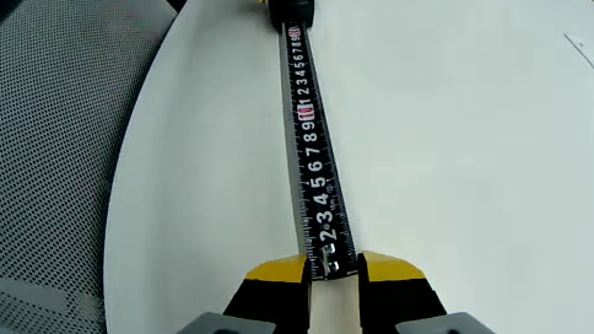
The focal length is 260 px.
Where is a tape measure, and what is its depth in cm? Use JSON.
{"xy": [330, 248], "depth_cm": 11.5}
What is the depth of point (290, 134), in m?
0.166
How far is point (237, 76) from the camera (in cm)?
21.3
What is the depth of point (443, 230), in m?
0.132
